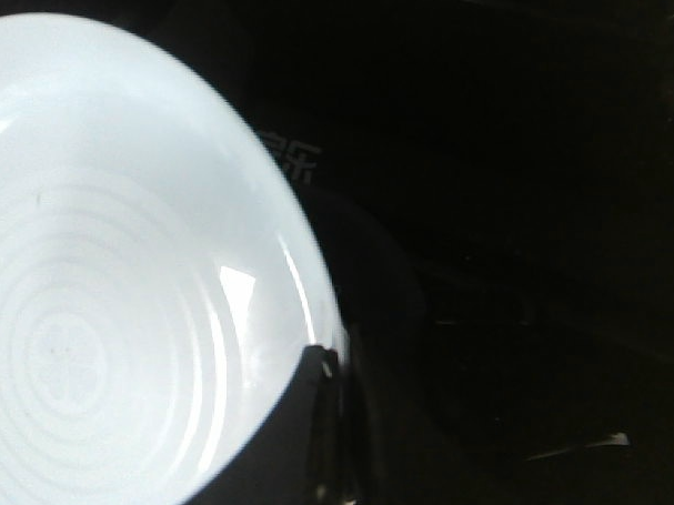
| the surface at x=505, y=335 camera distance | 0.187m |
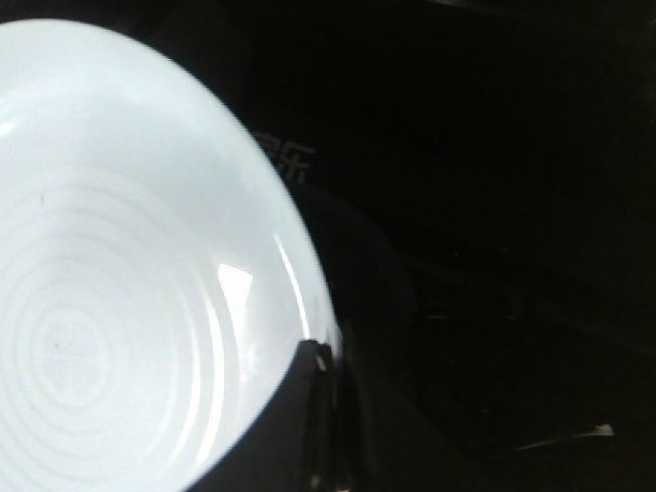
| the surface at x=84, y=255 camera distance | 0.141m |
